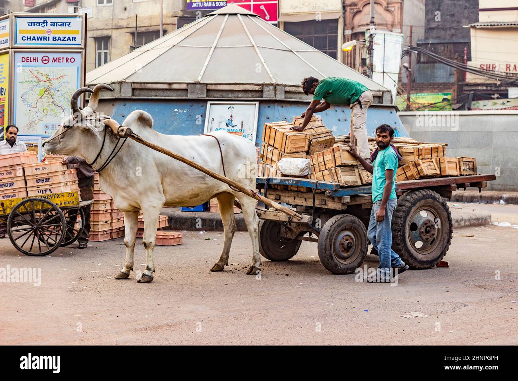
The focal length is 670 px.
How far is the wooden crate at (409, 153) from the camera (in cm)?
998.4
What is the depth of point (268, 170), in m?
10.344
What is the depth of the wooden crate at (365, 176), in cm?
946.1
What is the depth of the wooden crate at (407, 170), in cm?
993.8
